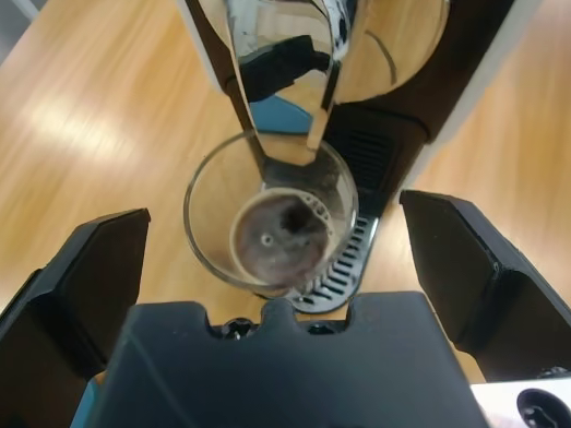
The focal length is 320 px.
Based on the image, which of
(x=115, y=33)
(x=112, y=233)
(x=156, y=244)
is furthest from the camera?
(x=115, y=33)

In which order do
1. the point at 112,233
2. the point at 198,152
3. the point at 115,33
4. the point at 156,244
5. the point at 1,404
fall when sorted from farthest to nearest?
1. the point at 115,33
2. the point at 198,152
3. the point at 156,244
4. the point at 112,233
5. the point at 1,404

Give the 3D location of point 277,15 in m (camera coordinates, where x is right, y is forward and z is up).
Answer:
(-0.002, 0.074, 0.044)

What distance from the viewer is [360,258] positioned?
0.203m

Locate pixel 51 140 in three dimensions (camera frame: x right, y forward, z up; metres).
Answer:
(-0.210, 0.291, 0.066)

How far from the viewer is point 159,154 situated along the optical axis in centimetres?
27.4

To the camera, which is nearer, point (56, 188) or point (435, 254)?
point (435, 254)

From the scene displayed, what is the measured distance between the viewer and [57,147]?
28.7 cm

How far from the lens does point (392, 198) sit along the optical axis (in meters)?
0.184

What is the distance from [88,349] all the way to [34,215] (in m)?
0.250

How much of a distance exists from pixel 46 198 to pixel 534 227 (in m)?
0.375

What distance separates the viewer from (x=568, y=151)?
0.777 feet

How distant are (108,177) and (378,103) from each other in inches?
9.39

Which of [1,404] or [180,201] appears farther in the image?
[180,201]

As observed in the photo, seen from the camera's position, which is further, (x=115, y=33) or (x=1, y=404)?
(x=115, y=33)

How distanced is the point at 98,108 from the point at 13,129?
0.085 meters

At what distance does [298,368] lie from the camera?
0.046m

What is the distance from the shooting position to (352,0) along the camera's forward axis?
0.072m

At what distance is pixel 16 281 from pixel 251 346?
28.8 cm

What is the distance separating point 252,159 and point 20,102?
0.971ft

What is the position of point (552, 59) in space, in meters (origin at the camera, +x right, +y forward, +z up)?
(0.215, 0.264, 0.124)

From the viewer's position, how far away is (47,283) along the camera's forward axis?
7.1 cm

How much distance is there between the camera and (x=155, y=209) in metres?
0.257
